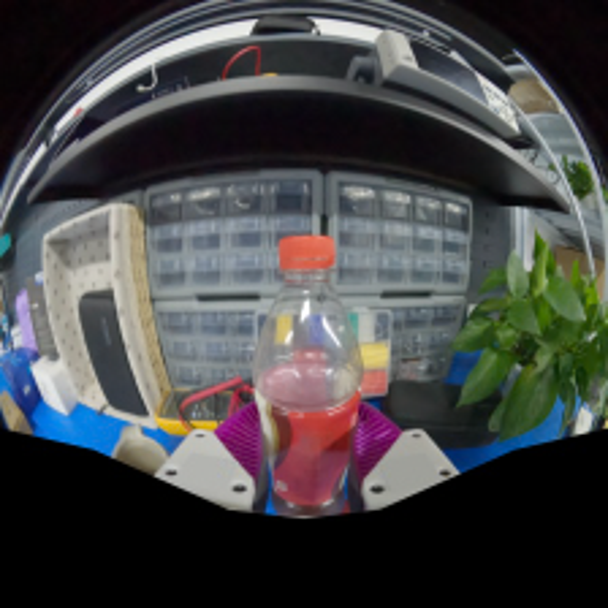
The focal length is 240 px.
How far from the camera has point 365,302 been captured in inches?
14.08

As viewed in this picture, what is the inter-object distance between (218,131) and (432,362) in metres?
0.535

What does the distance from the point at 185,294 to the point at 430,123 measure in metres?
0.410

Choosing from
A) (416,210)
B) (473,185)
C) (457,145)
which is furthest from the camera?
(473,185)

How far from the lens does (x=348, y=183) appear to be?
0.305 m

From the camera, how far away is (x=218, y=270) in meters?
0.327

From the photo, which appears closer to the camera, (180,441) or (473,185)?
(180,441)

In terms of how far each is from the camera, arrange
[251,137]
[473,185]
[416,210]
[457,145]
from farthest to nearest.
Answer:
[473,185], [416,210], [251,137], [457,145]

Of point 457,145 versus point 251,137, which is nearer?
point 457,145

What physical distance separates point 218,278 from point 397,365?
13.26 inches

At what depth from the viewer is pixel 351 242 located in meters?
0.333

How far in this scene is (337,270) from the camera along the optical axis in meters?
0.342

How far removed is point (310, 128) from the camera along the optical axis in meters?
0.261

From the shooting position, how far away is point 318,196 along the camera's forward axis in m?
0.309

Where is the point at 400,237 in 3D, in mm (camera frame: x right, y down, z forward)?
(147, -101, 337)

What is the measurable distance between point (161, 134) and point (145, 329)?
279 mm

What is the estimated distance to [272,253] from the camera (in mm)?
328

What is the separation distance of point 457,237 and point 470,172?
0.168 metres

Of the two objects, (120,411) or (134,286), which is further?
(120,411)

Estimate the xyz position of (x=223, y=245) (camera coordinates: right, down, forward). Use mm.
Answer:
(-116, -81, 319)

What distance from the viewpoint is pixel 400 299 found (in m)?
0.363

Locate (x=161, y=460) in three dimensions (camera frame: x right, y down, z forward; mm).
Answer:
(-147, 160, 164)

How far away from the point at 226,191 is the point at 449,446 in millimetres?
490
